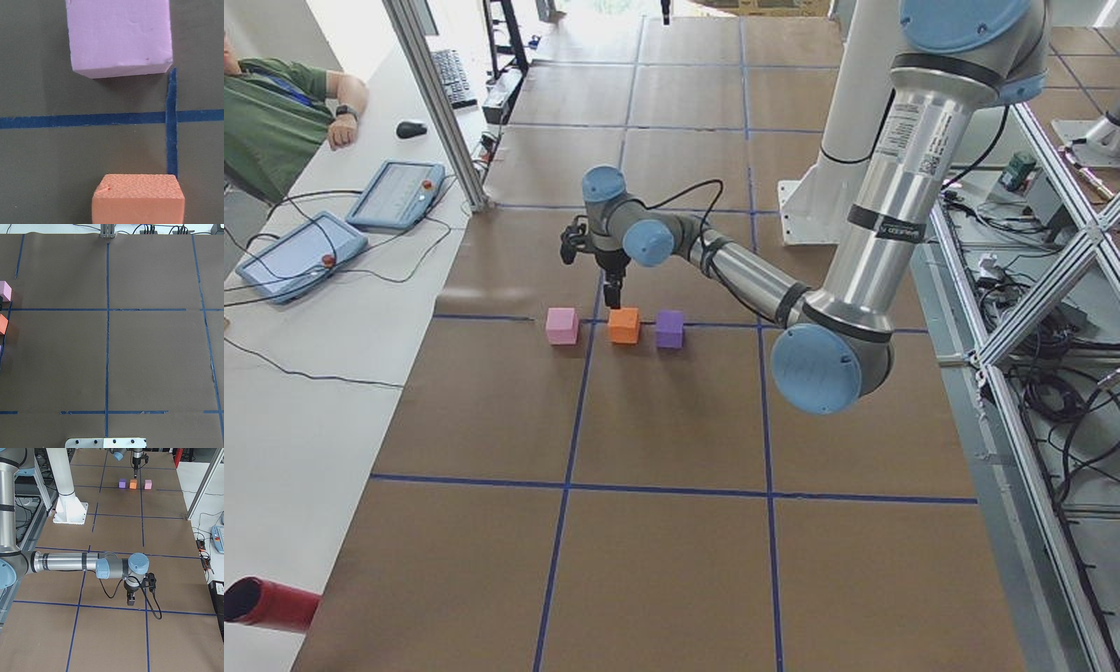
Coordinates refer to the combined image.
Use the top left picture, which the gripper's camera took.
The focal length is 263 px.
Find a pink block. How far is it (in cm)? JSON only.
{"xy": [118, 22], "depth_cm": 15.9}
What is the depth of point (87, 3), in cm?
15.8
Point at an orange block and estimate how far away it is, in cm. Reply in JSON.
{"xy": [138, 209], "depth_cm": 16.2}
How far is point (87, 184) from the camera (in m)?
0.22
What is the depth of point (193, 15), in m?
0.22
